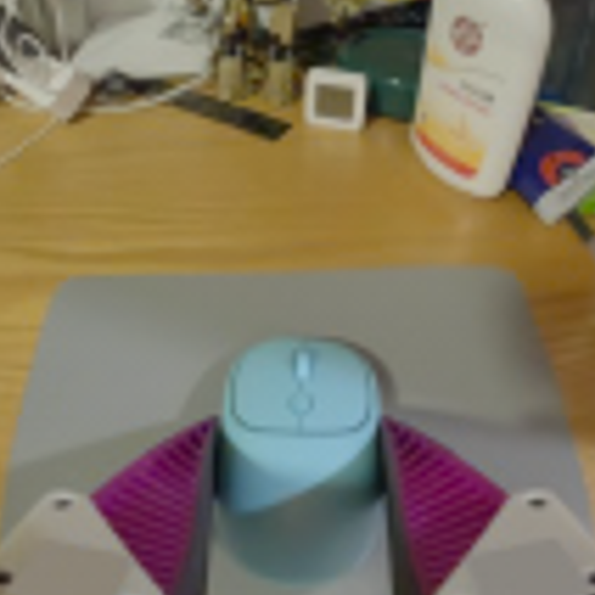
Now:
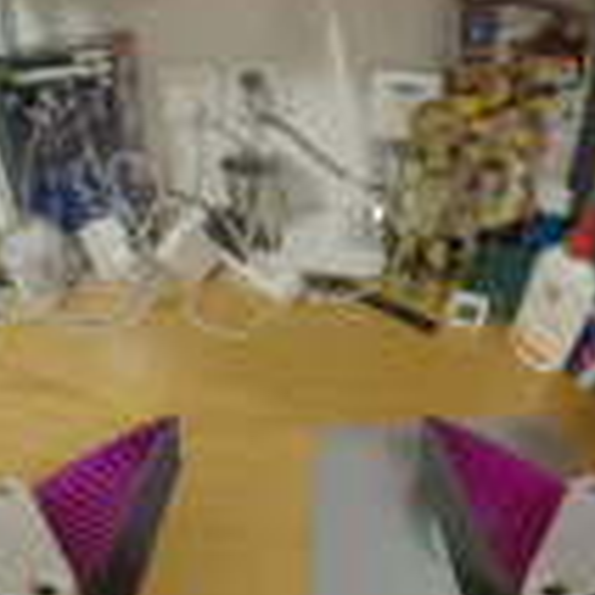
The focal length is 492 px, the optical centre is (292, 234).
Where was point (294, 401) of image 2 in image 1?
[32, 251]
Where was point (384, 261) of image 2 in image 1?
[212, 50]
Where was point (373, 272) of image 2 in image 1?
[197, 68]
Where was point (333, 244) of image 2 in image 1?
[149, 43]
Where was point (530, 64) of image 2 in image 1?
out of view
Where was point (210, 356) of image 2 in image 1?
out of view
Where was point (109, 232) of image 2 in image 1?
out of view
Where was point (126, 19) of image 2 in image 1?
out of view
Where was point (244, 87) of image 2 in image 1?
out of view
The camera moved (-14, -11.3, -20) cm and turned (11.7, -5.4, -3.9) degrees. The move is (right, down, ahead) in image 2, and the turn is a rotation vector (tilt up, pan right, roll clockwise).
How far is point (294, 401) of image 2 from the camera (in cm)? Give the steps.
In image 1: (32, 251)
Lens distortion: too large to triangulate
Depth: about 48.4 cm
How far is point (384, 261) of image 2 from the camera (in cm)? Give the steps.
In image 1: (212, 50)
Lens distortion: too large to triangulate
Depth: about 64.1 cm
